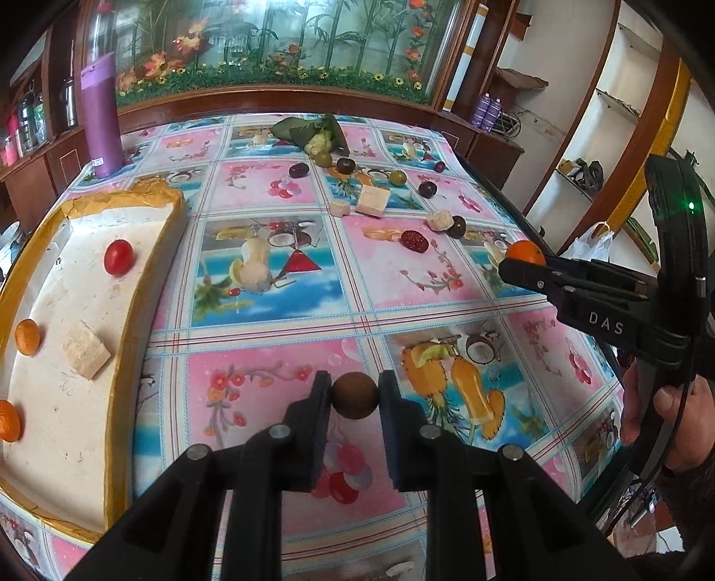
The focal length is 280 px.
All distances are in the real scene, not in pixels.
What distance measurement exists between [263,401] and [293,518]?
76mm

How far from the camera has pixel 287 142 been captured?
0.405 metres

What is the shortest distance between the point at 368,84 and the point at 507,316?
1.325 metres

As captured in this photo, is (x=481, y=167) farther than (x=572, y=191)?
Yes

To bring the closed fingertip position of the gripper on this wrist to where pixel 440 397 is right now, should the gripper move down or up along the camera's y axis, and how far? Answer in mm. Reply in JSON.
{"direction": "down", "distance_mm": 31}

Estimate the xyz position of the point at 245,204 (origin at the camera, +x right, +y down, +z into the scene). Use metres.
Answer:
(-0.121, -0.116, 0.275)

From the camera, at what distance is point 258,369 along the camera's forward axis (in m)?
0.173

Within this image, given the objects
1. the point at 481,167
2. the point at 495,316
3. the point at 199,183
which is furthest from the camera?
the point at 481,167

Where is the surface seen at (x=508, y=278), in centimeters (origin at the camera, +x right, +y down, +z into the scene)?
(11.2, -2.1, 17.4)

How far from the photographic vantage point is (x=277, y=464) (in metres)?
0.065

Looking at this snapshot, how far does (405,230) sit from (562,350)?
0.228 meters

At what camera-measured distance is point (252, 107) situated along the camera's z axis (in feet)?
2.996

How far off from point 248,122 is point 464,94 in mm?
1430

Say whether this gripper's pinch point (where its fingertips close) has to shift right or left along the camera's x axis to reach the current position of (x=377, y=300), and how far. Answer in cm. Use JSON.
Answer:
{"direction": "right", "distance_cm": 2.1}

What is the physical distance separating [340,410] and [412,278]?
173 millimetres

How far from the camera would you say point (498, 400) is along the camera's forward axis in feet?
0.635

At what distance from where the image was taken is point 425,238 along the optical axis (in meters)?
0.274

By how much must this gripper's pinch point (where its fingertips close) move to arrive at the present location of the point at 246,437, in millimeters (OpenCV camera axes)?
(-64, 43, 13)

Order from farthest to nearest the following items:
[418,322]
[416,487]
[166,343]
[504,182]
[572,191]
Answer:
[504,182] > [572,191] > [418,322] > [166,343] > [416,487]

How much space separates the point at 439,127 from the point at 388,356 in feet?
4.801

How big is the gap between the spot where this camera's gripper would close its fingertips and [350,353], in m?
0.065

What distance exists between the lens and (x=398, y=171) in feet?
1.178

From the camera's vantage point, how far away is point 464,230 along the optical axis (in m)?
0.310

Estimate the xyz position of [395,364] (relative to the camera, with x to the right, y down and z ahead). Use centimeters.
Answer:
(3.1, 4.2, 19.7)

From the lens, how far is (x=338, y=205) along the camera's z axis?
0.278 metres

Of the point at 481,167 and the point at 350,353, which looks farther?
the point at 481,167

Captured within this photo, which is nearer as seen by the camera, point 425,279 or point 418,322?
point 418,322
